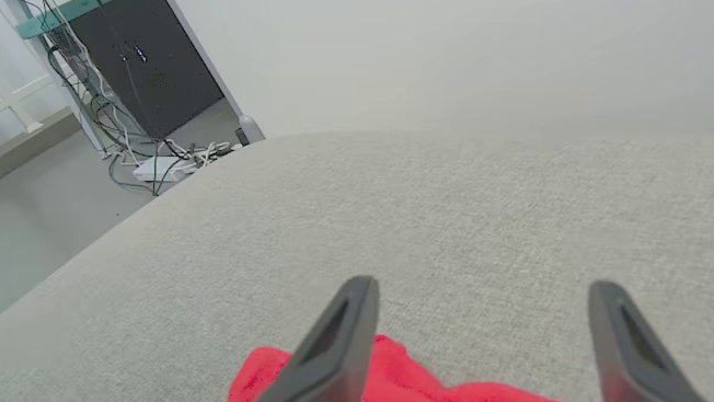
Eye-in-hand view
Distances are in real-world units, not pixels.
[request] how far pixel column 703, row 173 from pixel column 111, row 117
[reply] 185 centimeters
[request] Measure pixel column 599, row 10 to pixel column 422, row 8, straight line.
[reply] 24 centimeters
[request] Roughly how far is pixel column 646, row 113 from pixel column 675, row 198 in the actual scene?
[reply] 38 centimeters
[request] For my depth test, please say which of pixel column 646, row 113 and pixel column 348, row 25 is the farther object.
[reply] pixel column 348, row 25
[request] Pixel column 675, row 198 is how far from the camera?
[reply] 25 centimeters
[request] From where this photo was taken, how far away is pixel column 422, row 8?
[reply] 72 centimeters
